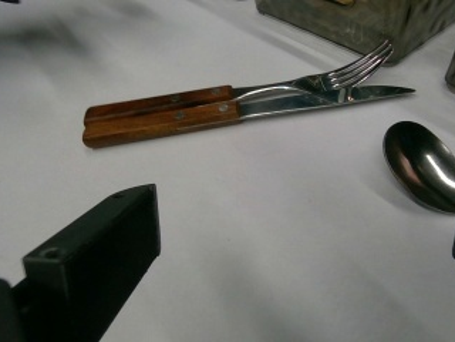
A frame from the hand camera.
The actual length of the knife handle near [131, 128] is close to 98mm.
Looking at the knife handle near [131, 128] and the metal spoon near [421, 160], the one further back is the knife handle.
